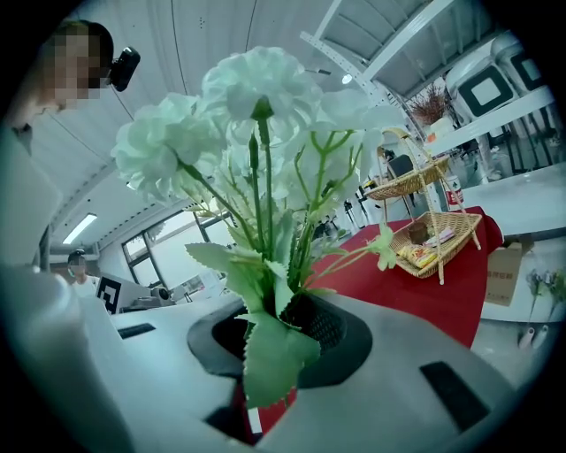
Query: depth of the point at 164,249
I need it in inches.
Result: 112.9 inches
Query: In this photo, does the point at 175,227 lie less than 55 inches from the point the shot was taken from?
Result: No
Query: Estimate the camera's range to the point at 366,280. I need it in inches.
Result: 12.6 inches
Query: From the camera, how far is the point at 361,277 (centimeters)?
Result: 34.8 centimeters
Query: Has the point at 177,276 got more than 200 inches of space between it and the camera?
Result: No
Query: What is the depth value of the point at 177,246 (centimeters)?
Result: 292.4 centimeters
